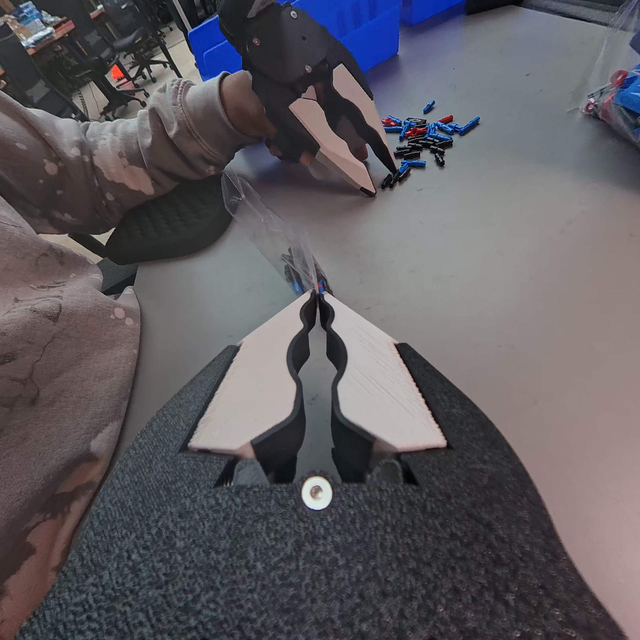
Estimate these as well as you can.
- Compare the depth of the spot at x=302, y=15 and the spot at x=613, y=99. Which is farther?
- the spot at x=302, y=15
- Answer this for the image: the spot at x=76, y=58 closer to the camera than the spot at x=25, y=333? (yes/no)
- no
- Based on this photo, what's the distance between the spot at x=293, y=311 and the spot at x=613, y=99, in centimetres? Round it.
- 28 cm
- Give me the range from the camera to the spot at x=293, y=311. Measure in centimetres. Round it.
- 11 cm
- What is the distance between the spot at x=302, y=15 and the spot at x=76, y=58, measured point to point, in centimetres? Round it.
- 471 cm
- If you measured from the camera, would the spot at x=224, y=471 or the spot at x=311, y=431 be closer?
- the spot at x=224, y=471
